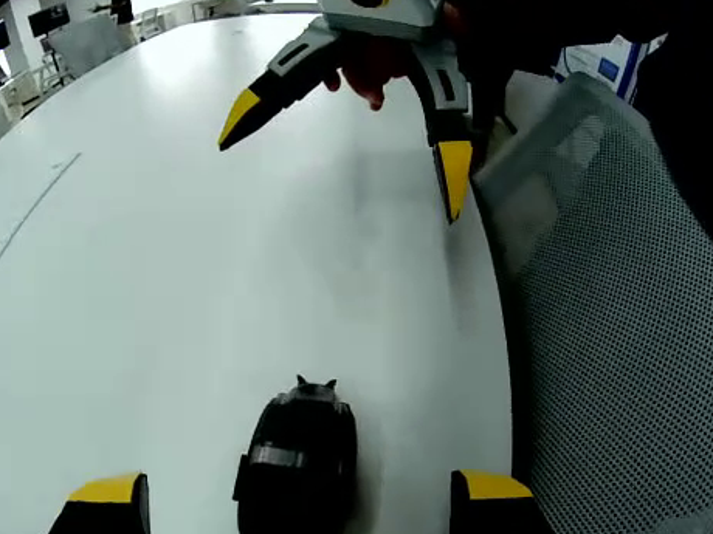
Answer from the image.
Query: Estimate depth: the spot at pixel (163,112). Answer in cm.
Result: Around 45.3 centimeters.
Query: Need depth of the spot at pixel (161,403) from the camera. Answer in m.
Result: I'd say 0.182 meters.
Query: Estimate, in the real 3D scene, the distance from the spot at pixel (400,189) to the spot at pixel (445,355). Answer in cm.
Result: roughly 18.7 centimeters
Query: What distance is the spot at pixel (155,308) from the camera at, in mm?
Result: Depth: 226 millimeters.
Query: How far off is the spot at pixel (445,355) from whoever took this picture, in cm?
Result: The camera is 23.3 centimeters from the spot at pixel (445,355).
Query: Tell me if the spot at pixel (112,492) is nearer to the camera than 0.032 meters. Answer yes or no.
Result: no
